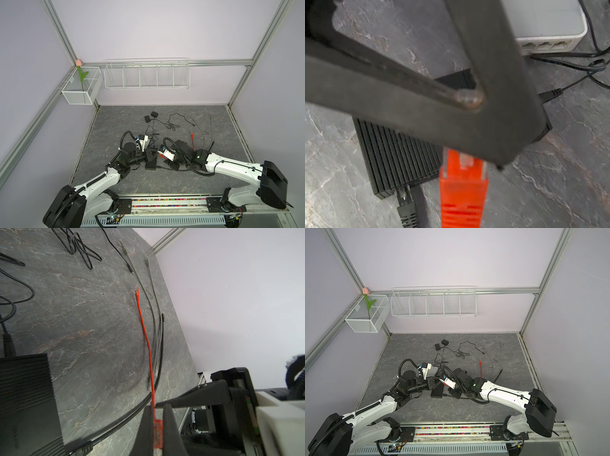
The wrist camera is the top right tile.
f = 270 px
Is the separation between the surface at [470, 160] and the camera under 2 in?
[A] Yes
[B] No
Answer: B
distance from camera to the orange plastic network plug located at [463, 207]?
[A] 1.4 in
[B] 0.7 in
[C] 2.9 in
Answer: C
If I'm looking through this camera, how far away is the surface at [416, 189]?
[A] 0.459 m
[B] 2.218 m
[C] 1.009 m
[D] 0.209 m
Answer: D
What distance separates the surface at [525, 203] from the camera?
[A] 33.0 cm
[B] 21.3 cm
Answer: B
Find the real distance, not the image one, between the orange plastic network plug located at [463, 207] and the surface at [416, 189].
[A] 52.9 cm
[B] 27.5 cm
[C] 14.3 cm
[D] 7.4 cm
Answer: C
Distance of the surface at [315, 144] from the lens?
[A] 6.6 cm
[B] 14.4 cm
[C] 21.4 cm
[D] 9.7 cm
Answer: C
